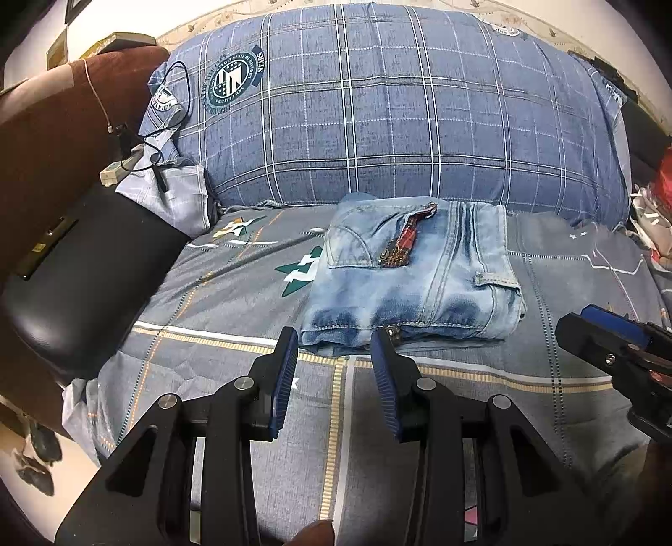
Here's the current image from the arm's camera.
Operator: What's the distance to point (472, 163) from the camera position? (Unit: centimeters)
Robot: 40.7 centimeters or so.
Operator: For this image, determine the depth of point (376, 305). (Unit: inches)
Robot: That's 7.8 inches.
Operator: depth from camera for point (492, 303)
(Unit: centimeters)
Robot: 19.0 centimeters, roughly.
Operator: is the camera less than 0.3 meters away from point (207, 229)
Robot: no
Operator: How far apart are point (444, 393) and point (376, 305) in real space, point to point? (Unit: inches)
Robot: They're about 5.0 inches apart.
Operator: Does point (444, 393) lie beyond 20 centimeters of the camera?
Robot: no
